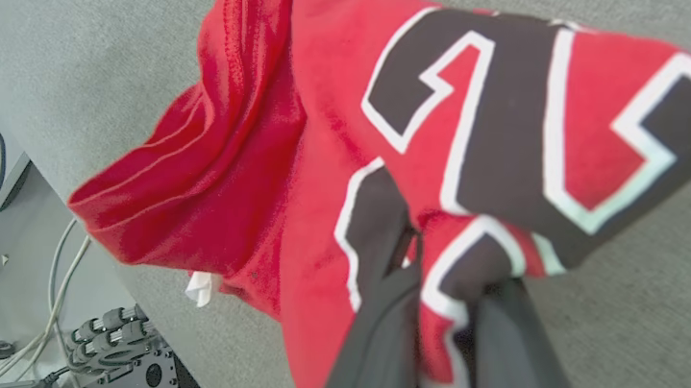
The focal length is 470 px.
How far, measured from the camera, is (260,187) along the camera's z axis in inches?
7.59

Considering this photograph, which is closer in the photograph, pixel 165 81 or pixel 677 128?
pixel 677 128

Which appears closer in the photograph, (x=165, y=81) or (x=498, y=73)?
(x=498, y=73)

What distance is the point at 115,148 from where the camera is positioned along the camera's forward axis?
1.107 feet

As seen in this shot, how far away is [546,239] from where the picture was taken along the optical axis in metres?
0.07

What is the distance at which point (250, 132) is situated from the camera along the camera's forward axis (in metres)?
0.19

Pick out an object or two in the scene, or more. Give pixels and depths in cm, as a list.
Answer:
- garment (287, 128): 18.5 cm

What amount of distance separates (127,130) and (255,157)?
0.18 metres

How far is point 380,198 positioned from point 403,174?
21 millimetres

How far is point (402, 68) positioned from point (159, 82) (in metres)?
0.26

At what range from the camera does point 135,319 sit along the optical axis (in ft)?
1.78

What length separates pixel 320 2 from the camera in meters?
0.16

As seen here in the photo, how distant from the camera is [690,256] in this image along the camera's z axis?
0.14 metres

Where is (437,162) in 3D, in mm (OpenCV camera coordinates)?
(16, -6, 82)

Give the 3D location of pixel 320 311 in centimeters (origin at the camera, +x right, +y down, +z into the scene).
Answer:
(-0.7, 3.4, 14.0)

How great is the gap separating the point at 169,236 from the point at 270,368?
0.09 m

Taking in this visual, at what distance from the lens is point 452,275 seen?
73 mm

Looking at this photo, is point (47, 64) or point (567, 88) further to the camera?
point (47, 64)
